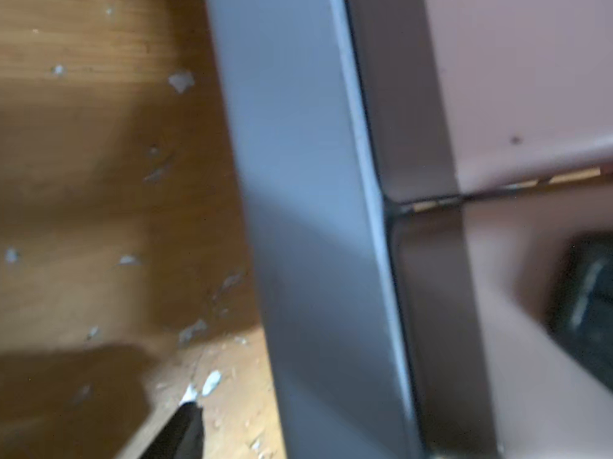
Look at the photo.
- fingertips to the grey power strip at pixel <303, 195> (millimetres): 2 to the left, 53 up and 3 forward
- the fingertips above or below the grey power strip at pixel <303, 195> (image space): below
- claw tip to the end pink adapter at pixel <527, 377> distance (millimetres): 50
